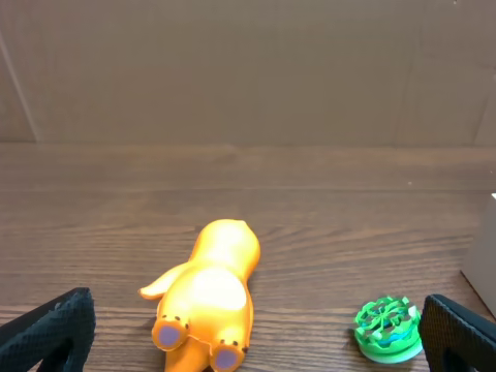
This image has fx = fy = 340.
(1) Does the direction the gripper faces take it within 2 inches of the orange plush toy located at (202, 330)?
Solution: No
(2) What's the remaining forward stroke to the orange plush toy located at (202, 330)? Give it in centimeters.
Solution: 7.8
